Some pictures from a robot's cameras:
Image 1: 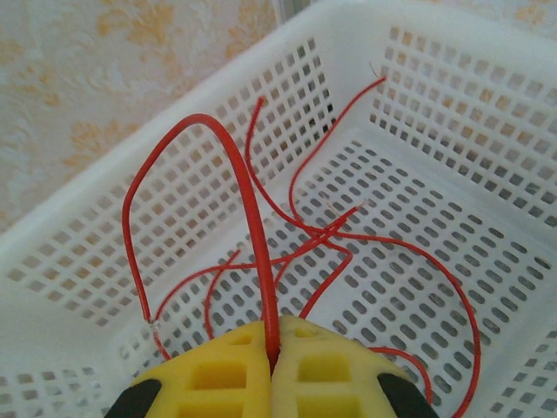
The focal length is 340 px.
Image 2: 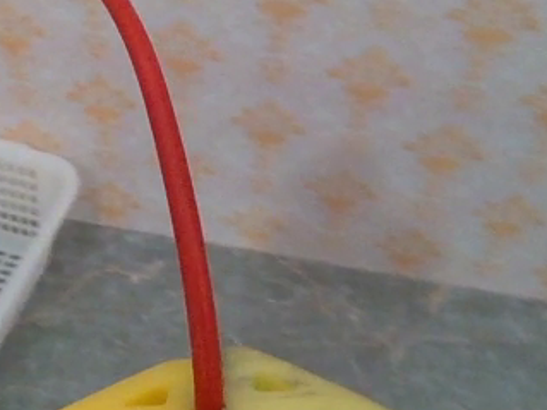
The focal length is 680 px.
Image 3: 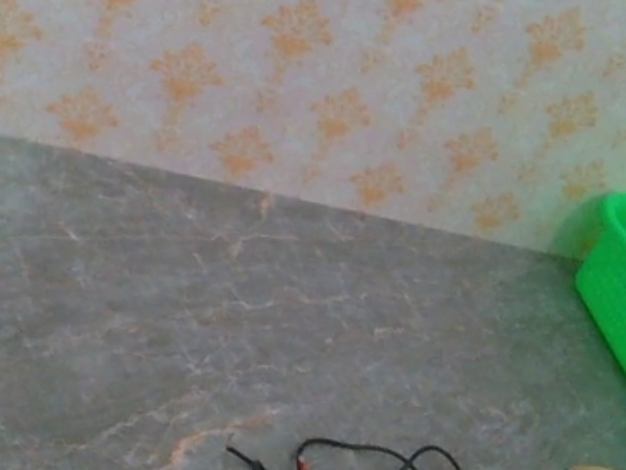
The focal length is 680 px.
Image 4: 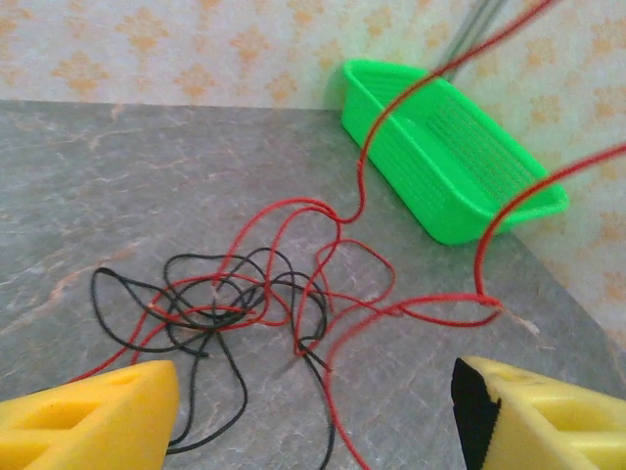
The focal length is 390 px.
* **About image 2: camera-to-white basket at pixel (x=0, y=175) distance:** 60 cm.
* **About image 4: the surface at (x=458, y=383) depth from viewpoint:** 9 cm.
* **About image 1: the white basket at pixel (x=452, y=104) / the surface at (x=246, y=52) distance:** 14 cm.
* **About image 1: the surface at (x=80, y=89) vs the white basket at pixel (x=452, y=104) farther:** The white basket at pixel (x=452, y=104).
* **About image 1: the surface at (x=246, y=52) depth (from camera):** 23 cm.
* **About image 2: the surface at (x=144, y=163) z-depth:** 60 cm.
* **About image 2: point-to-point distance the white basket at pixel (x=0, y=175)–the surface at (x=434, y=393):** 42 cm.
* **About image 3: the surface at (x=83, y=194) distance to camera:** 54 cm.
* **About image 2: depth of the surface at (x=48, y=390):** 55 cm.
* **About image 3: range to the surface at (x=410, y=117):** 62 cm.
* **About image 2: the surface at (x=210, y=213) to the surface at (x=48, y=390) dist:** 21 cm.
